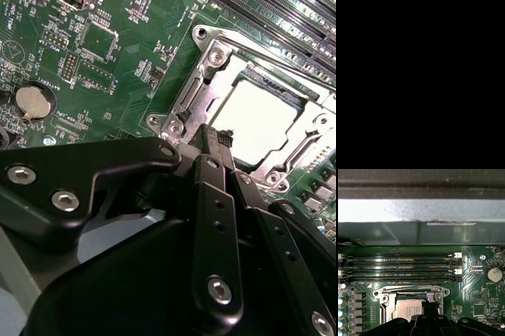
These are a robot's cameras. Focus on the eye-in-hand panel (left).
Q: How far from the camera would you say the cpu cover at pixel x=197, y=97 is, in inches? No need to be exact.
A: 6 in
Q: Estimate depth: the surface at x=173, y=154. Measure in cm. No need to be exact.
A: 12 cm
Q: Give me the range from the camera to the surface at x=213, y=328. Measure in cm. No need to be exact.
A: 6 cm
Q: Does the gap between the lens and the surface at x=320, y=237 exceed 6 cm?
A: yes
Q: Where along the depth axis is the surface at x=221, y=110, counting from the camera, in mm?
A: 164 mm
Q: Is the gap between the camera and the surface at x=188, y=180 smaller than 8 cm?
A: no
